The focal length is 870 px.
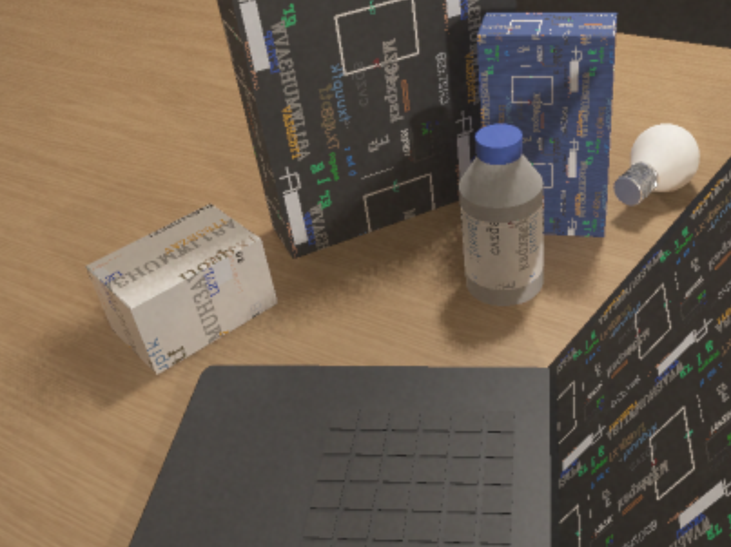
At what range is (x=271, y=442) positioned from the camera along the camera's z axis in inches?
20.69

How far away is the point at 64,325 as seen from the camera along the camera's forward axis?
66.0cm

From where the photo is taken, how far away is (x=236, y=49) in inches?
23.66

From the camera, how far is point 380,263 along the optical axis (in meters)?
0.669

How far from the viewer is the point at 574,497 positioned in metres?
0.439

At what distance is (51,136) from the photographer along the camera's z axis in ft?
2.957

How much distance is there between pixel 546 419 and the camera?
509 millimetres

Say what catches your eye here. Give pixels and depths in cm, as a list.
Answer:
- box (184,287): 58.6 cm
- bottle (503,220): 56.5 cm

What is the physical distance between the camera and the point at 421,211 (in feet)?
2.331

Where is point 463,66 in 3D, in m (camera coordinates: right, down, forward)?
(0.074, -0.156, 0.651)
